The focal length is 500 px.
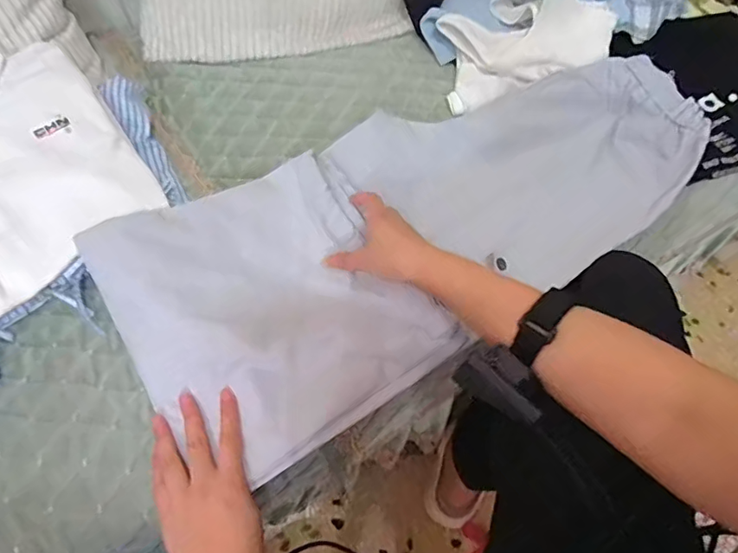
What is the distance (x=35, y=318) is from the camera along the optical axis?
0.528 meters

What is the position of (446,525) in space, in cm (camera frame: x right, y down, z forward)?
(12.7, 41.1, 82.5)

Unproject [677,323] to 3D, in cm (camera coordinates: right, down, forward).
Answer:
(32.9, 5.0, 53.3)

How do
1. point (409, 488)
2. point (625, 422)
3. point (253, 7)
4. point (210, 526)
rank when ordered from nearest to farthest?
1. point (625, 422)
2. point (210, 526)
3. point (253, 7)
4. point (409, 488)

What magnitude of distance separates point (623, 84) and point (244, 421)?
2.056ft

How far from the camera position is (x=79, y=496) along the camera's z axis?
1.434 ft

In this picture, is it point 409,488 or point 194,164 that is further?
point 409,488

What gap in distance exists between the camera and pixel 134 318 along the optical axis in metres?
0.475

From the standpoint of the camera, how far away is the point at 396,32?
81.9cm

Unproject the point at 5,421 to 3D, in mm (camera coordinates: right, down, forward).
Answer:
(-337, 135, 468)

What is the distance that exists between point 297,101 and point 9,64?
342mm

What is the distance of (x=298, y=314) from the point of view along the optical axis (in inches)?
19.62

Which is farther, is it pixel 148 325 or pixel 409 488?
pixel 409 488

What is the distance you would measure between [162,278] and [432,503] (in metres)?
0.599

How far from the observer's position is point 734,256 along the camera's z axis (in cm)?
113.9

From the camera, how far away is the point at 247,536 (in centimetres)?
39.8

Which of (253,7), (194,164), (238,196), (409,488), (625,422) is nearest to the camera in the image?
(625,422)

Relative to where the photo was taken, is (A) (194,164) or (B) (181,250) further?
(A) (194,164)

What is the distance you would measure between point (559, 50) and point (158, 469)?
2.416 ft

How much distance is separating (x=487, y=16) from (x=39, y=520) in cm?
83.4

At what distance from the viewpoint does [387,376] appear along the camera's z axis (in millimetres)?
489

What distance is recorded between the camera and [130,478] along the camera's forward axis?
1.467 feet

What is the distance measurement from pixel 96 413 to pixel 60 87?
0.376 meters
